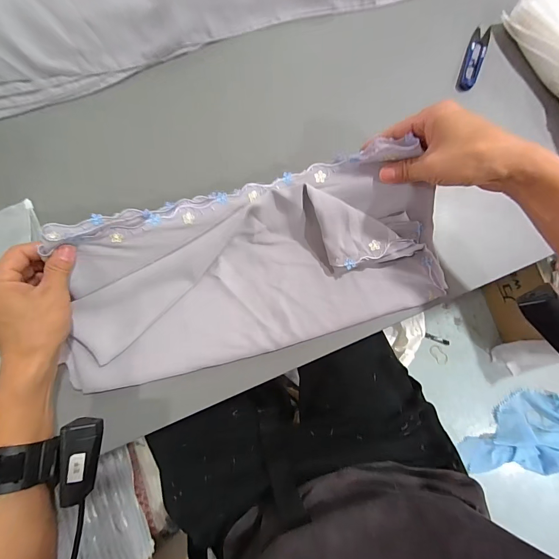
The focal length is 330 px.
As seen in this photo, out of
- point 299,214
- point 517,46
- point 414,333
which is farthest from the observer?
point 414,333

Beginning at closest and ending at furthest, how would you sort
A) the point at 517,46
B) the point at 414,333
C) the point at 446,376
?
1. the point at 517,46
2. the point at 414,333
3. the point at 446,376

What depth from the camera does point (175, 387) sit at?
1.294 ft

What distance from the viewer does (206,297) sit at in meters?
0.405

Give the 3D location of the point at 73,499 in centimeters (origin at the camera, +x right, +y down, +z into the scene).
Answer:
(-18.6, 19.9, 30.1)

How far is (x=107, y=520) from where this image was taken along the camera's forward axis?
0.609 meters

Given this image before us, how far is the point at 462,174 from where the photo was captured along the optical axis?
0.290 meters

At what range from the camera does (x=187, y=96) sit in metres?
0.493

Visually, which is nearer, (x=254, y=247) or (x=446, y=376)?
(x=254, y=247)

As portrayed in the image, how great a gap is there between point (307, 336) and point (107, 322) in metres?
0.234

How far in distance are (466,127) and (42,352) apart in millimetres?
428

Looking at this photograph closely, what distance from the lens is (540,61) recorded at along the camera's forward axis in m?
0.422

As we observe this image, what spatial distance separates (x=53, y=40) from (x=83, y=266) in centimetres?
31.6

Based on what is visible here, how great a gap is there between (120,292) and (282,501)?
0.311 metres

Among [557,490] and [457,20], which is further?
[557,490]

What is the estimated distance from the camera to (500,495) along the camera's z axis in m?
0.976

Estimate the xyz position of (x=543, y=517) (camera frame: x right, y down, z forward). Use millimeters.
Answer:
(768, 691, 964)

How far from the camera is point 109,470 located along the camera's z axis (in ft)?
2.183

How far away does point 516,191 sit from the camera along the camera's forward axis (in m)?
0.279

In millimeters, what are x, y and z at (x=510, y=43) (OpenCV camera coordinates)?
(309, -316, 442)

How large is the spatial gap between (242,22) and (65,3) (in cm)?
22.7

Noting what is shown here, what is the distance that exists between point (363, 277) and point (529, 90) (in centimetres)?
33.5

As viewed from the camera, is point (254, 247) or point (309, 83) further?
point (309, 83)
